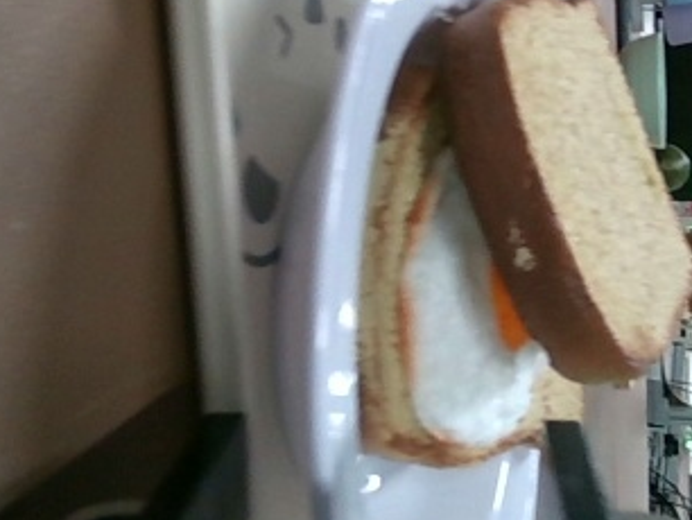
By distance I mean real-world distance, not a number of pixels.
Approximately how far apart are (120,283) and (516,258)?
92 millimetres

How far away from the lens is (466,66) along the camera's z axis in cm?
20.9

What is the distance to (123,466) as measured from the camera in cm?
16.1

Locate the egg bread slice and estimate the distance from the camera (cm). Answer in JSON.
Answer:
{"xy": [446, 324], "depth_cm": 22.1}

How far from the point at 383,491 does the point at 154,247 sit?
12.3cm

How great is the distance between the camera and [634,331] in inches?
8.77

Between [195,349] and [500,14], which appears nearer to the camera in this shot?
[195,349]

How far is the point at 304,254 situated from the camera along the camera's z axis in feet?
0.53

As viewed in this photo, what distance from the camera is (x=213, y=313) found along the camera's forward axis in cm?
17.9

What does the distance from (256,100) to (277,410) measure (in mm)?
70

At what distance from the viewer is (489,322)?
0.761ft

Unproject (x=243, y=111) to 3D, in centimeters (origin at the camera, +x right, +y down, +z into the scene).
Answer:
(-2.2, -3.2, 19.2)

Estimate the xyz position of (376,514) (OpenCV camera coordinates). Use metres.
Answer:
(0.009, 0.069, 0.251)

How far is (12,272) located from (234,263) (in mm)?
50

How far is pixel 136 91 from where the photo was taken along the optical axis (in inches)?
6.37

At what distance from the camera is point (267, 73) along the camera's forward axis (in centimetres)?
20.3

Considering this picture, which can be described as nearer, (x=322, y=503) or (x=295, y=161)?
(x=322, y=503)

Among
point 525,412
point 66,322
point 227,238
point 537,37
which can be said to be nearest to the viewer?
point 66,322
